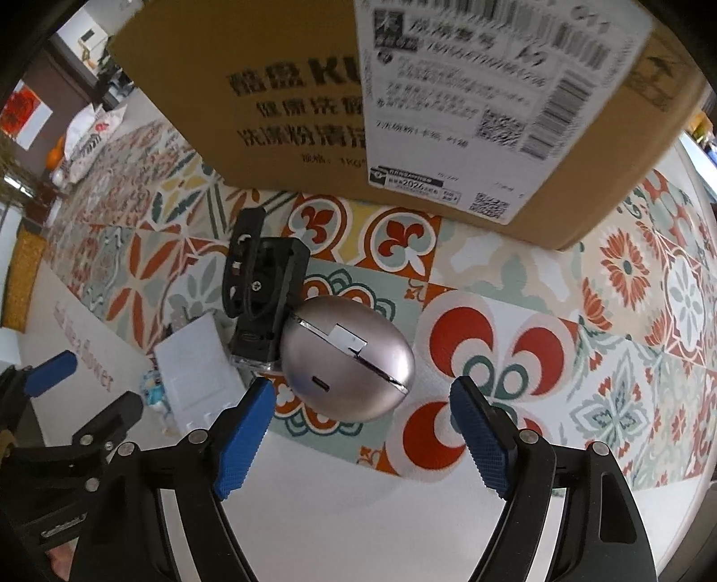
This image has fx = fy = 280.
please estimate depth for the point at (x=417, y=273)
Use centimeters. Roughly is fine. 14 cm or so.
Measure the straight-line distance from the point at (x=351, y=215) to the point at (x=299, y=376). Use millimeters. It comes to 96 mm.
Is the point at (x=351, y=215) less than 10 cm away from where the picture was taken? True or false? false
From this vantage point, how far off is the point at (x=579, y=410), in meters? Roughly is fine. I'd say 0.11 m.
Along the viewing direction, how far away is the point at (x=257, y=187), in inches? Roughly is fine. Roughly 7 in.
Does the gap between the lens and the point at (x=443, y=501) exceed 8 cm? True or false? true
